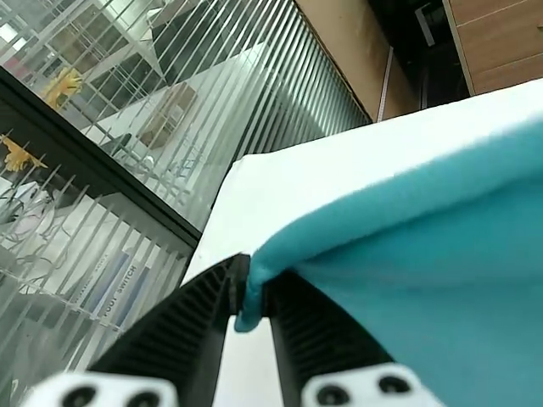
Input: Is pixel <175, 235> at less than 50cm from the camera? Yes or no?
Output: no
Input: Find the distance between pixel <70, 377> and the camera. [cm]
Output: 7.3cm
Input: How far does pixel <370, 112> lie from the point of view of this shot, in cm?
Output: 144.2cm
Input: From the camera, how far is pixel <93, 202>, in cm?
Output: 59.1cm
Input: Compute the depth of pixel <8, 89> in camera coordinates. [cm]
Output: 46.5cm
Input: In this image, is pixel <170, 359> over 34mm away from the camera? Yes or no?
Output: yes
